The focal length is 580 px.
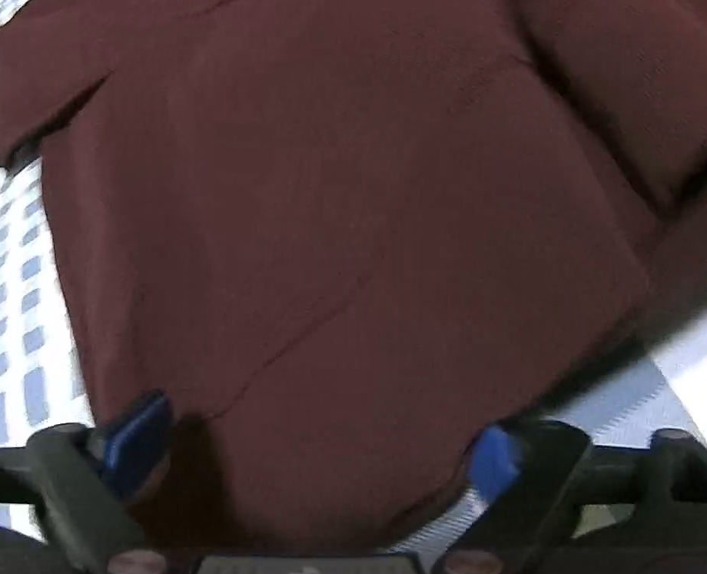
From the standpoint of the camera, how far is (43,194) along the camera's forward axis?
0.882 ft

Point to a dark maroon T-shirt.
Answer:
[338, 129]

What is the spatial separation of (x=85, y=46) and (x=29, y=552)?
13.79 inches

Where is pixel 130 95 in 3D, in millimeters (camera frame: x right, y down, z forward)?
(-109, -94, 255)

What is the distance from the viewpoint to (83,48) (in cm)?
31.8

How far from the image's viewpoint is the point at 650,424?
0.131 m

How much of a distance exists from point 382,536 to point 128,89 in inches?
9.31

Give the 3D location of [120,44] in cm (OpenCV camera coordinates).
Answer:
(-13.7, -14.4, 29.8)

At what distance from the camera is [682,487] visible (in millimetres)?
80

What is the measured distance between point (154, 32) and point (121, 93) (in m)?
0.055

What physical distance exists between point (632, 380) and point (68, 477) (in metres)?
0.131

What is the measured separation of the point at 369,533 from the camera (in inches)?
5.17

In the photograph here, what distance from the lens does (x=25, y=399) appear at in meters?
0.216

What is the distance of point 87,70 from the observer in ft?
0.973

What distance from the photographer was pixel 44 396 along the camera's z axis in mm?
212
